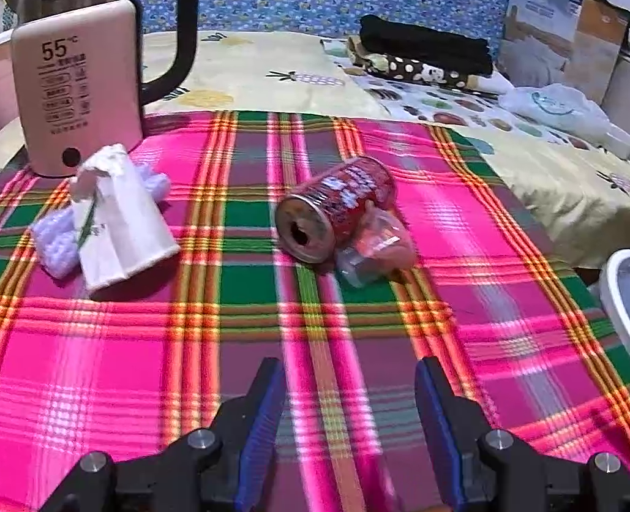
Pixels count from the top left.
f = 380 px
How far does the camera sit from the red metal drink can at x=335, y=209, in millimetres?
approximately 231mm
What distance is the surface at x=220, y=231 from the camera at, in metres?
approximately 0.271m
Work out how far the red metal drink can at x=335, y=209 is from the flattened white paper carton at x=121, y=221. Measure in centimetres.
approximately 13.1cm
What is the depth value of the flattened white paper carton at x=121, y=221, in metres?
approximately 0.203m
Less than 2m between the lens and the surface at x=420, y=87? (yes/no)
yes
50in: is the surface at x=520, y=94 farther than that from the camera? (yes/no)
no
